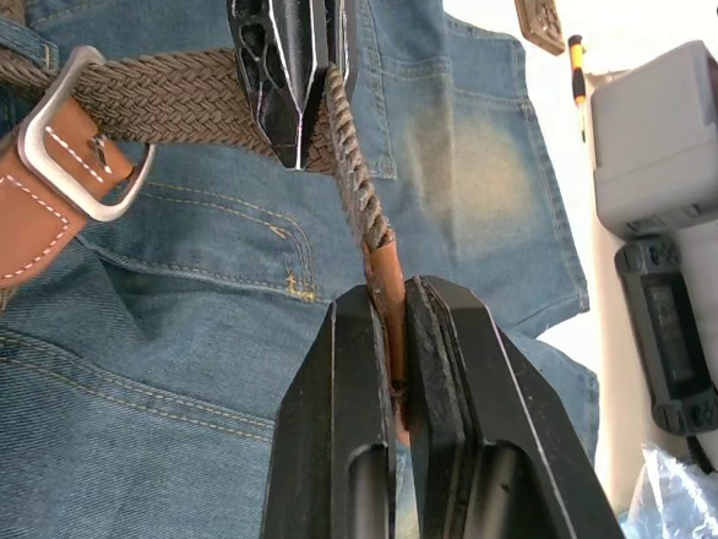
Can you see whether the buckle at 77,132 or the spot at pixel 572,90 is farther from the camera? spot at pixel 572,90
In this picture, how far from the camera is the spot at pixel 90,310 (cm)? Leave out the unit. 18.5
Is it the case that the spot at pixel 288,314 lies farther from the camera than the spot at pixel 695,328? No.
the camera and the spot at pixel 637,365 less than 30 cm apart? No.
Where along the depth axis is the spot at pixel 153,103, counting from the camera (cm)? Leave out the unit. 14.1
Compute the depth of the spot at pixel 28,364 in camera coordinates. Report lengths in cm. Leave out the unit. 16.7
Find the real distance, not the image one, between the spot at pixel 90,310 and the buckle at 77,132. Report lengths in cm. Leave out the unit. 7.4
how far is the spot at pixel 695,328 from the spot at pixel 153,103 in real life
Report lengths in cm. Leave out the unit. 56.3
